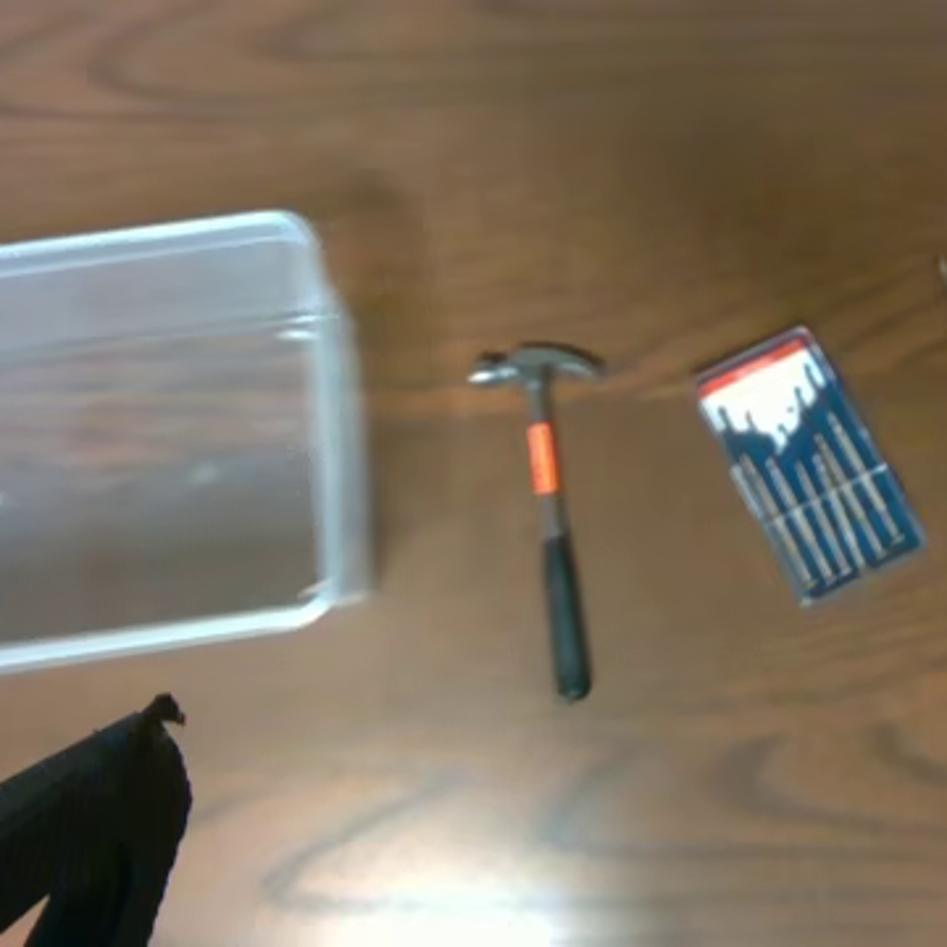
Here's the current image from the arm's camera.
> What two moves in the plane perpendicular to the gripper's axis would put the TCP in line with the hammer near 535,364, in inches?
Left by 1.1 in; down by 2.7 in.
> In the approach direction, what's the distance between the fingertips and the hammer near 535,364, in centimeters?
37.3 cm.
